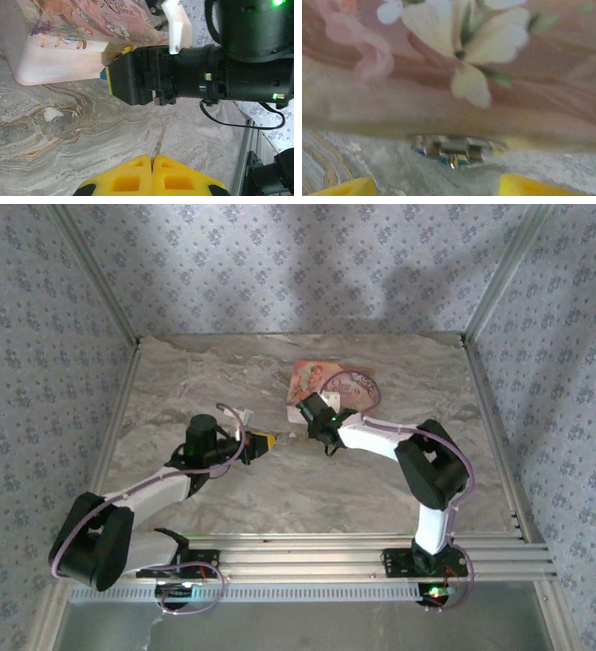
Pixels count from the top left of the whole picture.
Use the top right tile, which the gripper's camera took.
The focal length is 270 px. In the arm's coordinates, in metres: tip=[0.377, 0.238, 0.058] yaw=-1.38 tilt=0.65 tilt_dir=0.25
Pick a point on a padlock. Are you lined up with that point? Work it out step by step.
Padlock: pixel (454, 151)
Where the gripper would land, going straight down: (441, 176)
Error right in the image: about 0.007 m
Error up in the image: about 0.013 m
Image right, in the arm's axes = (cos(yaw), sin(yaw)) = (cos(-1.38), sin(-1.38)) = (0.190, -0.982)
Image up, in the arm's axes = (-sin(yaw), cos(yaw)) = (0.982, 0.190)
Move = error right * image right + error up * image up = 0.007 * (0.190, -0.982) + 0.013 * (0.982, 0.190) = (0.014, -0.004) m
New position = tip + move = (0.377, 0.238) + (0.014, -0.004) = (0.391, 0.234) m
Distance to move = sqrt(0.014^2 + (-0.004)^2) = 0.015 m
Lined up (within 0.02 m)? 0.015 < 0.02, so yes
